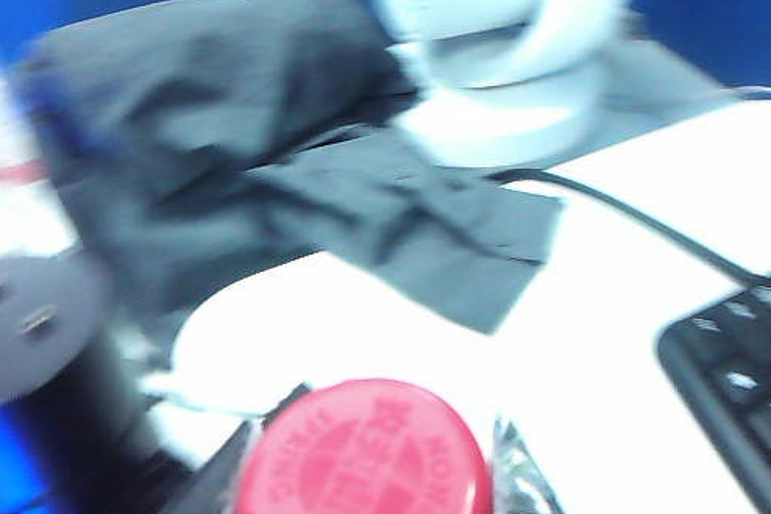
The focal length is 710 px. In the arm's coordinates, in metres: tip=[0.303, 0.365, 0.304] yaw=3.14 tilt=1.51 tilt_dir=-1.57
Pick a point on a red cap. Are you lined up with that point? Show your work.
Red cap: at (365, 456)
Where the gripper would land if lowered straight down: (375, 428)
Gap right in the image ≈ 0.000 m
Gap up in the image ≈ -0.008 m
Image right, in the arm's axes = (cos(yaw), sin(yaw)) = (cos(3.14), sin(3.14)) = (-1.000, 0.002)
Image up, in the arm's axes = (-sin(yaw), cos(yaw)) = (-0.002, -1.000)
Move = gap right * image right + gap up * image up = 0.000 * (-1.000, 0.002) + (-0.008) * (-0.002, -1.000) = (0.000, 0.008) m
Goal = tip + move = (0.303, 0.365) + (0.000, 0.008) = (0.303, 0.373) m
Distance to move = sqrt(0.000^2 + 0.008^2) = 0.008 m
Lined up (within 0.02 m)? 0.008 < 0.02, so yes
